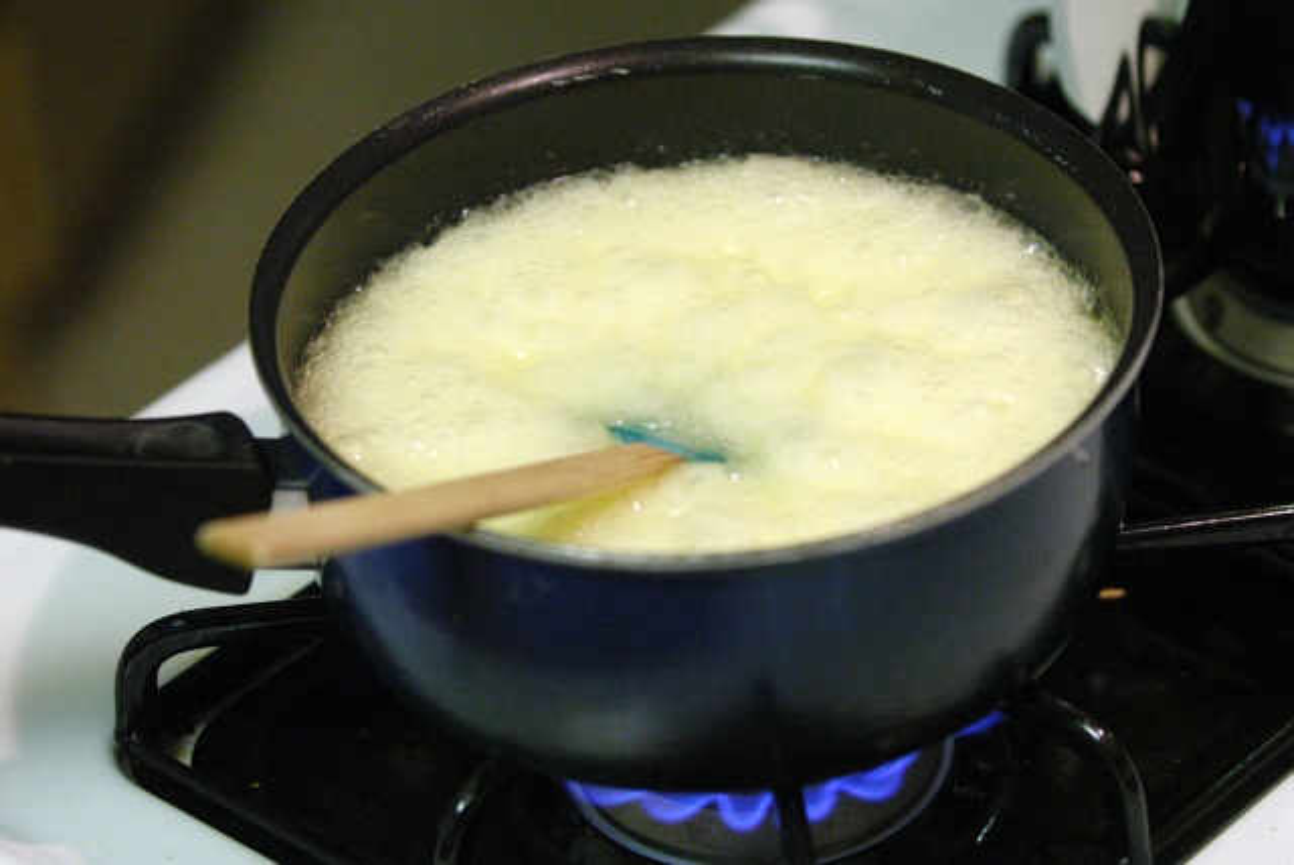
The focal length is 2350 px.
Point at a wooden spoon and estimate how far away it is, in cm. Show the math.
Position in the image: (421, 508)
Edges: (199, 548), (684, 455)
Size in the image = √((684 − 199)² + (548 − 455)²) = 494 px
True size ≈ 9.7 cm
Distance = focal length × true size / size in the image = 2350 × 9.7 / 494 = 46.1 cm
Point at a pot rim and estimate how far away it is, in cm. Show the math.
Position in the image: (728, 61)
Edges: (259, 263), (1157, 247)
Size in the image = √((1157 − 259)² + (263 − 247)²) = 898 px
True size ≈ 22.2 cm
Distance = focal length × true size / size in the image = 2350 × 22.2 / 898 = 58.1 cm
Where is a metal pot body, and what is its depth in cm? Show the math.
Position in the image: (726, 615)
Edges: (381, 130), (999, 700)
Size in the image = √((999 − 381)² + (700 − 130)²) = 841 px
True size ≈ 18.0 cm
Distance = focal length × true size / size in the image = 2350 × 18.0 / 841 = 50.3 cm
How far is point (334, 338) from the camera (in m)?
0.608
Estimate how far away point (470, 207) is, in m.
0.645
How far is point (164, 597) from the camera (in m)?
0.627
